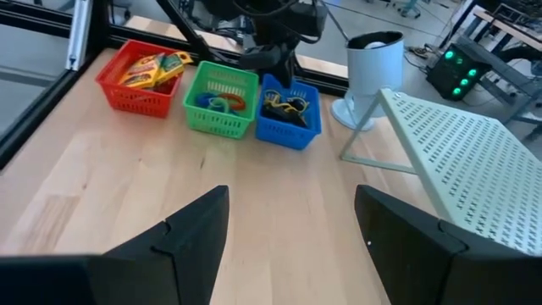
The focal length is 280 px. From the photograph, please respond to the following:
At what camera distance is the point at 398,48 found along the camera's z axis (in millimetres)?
497

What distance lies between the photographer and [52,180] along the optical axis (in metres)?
0.336

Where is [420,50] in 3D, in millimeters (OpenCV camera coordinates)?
(2132, -1419, 3868)

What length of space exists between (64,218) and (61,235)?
0.070 feet

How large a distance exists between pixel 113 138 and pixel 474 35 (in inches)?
166.23

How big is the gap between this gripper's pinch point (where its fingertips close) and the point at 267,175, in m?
0.333

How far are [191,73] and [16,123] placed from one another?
0.309 m

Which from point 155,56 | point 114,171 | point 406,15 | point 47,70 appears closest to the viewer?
point 114,171

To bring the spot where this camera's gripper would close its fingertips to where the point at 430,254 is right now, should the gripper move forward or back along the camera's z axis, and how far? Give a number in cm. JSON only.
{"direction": "back", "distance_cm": 4.4}

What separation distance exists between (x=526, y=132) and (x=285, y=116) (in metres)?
3.535

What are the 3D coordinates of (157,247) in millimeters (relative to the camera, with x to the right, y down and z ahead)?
(-25, 21, 60)

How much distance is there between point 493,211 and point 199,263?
1.078 ft

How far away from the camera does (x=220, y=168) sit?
426 millimetres

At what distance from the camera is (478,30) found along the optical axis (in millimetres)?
3284

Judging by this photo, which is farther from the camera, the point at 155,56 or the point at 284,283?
the point at 155,56

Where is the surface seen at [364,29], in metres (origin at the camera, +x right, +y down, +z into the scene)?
(1.328, -1.704, 3.842)

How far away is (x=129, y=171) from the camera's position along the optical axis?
1.235 ft

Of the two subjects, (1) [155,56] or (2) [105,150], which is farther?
(1) [155,56]

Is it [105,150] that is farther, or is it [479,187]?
[105,150]

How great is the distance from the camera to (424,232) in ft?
0.221

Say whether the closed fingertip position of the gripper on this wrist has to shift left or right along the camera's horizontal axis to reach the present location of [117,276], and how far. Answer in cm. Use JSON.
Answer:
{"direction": "left", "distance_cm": 3.3}

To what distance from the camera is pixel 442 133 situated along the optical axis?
377 millimetres

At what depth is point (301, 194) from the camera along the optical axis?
433 millimetres

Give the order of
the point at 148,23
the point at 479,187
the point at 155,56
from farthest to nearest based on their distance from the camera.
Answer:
1. the point at 148,23
2. the point at 155,56
3. the point at 479,187

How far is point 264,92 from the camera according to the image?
0.533 metres

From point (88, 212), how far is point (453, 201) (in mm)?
403

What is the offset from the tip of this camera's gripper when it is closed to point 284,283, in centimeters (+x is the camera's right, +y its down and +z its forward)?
(0.6, 13.9, 21.6)
